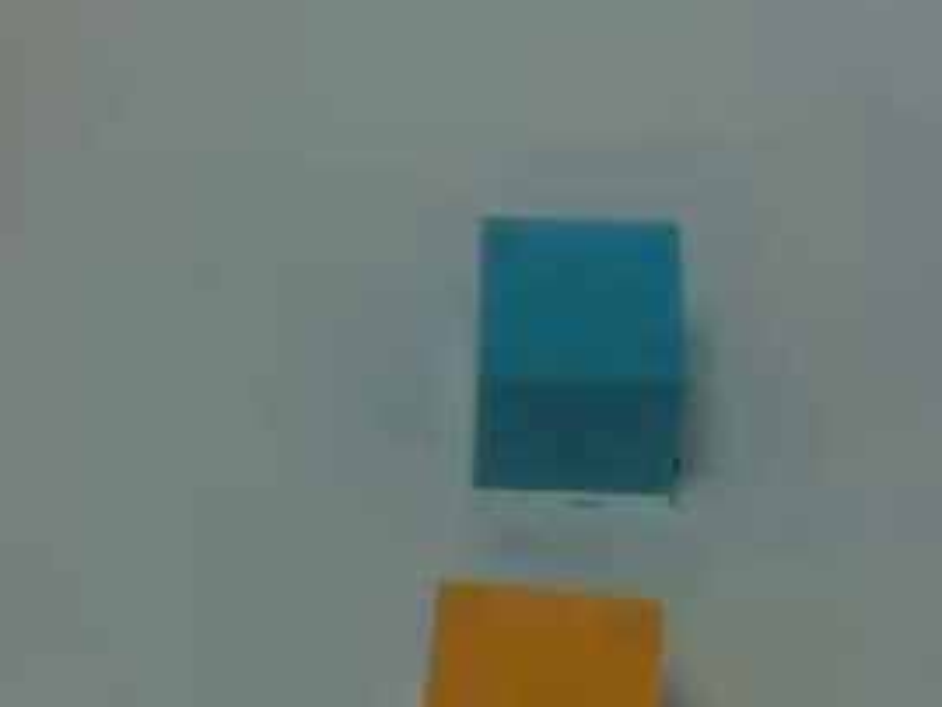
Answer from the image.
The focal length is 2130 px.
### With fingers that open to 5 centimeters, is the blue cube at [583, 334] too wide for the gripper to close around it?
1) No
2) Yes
1

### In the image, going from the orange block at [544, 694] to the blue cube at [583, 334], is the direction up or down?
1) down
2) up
2

